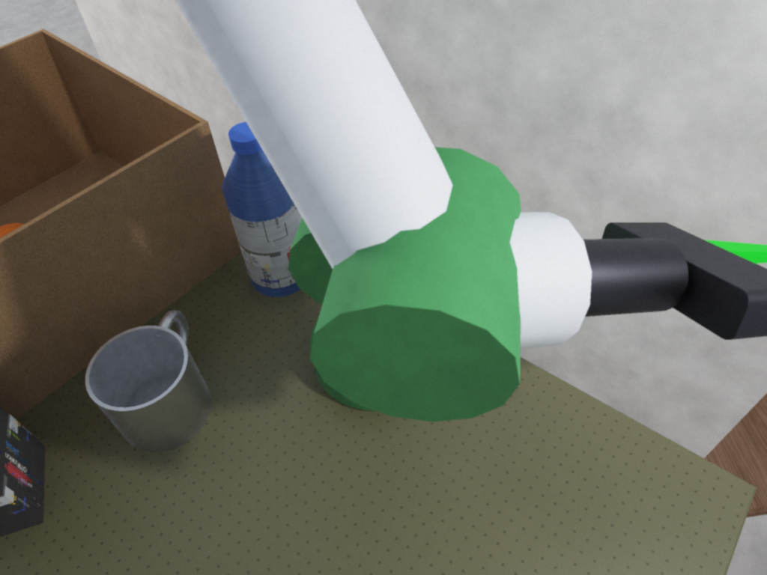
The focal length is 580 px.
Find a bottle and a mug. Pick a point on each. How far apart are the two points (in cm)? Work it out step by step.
Bottle: at (261, 215), depth ≈ 53.0 cm
Mug: at (144, 378), depth ≈ 54.9 cm
Gap across the image ≈ 19.1 cm
Depth gap = 54.9 - 53.0 = 1.9 cm
Total distance = √(gap across the image² + depth gap²) = √(19.1² + 1.9²) = 19.2 cm
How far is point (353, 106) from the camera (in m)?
0.235
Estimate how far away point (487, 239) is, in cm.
24.9
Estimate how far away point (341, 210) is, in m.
0.245
